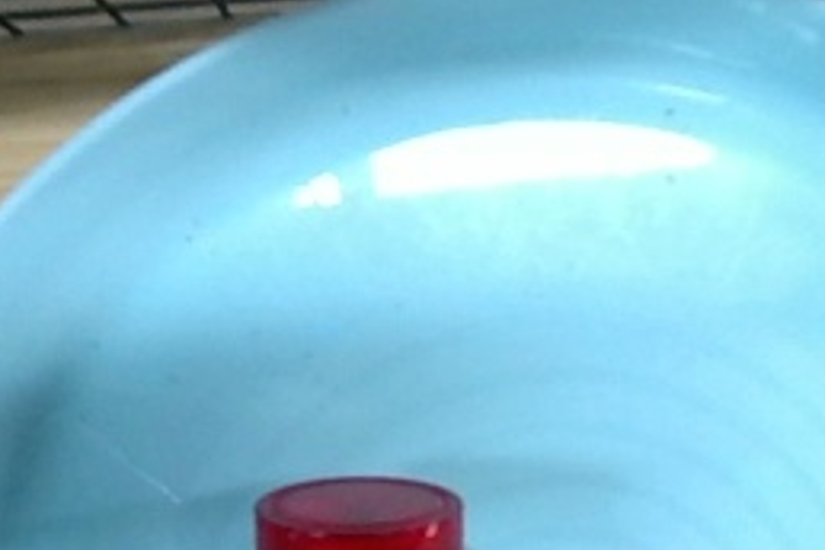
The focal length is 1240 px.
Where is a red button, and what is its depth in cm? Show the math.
Position in the image: (337, 542)
Edge pixels: (257, 538), (462, 538)
Size in the image = 462 − 257 = 205 px
True size ≈ 2.3 cm
Distance = focal length × true size / size in the image = 1240 × 2.3 / 205 = 13.9 cm
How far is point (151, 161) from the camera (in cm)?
16.7
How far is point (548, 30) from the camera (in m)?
0.171
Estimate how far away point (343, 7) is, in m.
0.161
